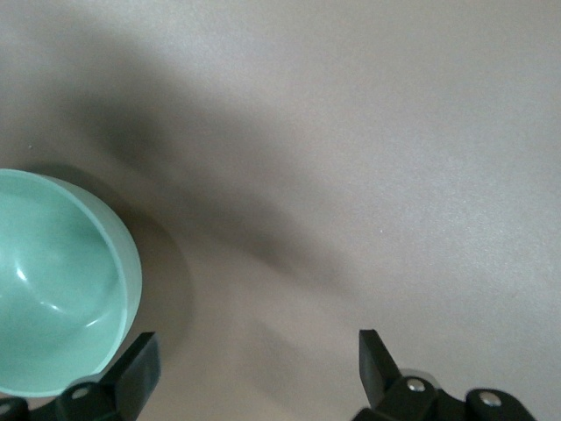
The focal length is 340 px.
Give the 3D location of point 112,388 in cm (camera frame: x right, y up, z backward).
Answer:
(-5.7, -5.9, -11.2)

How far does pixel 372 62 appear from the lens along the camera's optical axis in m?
0.201

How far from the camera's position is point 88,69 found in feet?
0.727

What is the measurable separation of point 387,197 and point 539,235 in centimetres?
9.4

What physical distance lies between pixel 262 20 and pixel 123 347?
0.245 metres

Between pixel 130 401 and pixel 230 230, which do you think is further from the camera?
pixel 230 230

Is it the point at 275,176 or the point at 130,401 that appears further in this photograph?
the point at 275,176

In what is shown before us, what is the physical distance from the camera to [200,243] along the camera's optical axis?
231 millimetres

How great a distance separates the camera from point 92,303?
0.236 meters

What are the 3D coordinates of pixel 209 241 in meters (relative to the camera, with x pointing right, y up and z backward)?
(-0.050, -0.020, -0.230)

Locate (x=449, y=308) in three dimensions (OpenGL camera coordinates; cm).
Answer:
(10.8, -6.2, -21.8)

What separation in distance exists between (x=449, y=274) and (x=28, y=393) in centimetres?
25.9

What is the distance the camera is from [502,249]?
20.8cm

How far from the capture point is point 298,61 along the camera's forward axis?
0.206 metres

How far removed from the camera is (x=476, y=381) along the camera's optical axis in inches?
8.78

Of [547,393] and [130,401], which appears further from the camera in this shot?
[547,393]

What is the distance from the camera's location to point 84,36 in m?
0.218

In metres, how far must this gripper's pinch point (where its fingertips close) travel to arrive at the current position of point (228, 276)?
0.075

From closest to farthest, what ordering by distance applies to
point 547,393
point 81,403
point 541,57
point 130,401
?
point 81,403 < point 130,401 < point 541,57 < point 547,393

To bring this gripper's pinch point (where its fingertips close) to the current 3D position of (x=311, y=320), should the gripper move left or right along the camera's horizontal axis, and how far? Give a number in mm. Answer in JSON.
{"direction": "right", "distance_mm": 30}

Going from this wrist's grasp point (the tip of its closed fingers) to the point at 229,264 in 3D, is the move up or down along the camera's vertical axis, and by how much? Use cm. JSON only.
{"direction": "up", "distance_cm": 2.4}

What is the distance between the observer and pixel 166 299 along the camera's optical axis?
0.240 meters

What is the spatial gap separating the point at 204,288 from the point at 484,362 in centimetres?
19.3

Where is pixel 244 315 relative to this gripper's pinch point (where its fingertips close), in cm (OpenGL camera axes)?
(-1.6, -1.2, -7.1)

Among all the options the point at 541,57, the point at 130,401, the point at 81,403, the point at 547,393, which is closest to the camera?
the point at 81,403

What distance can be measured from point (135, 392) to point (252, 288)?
114 mm

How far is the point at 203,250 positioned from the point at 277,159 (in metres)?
0.080
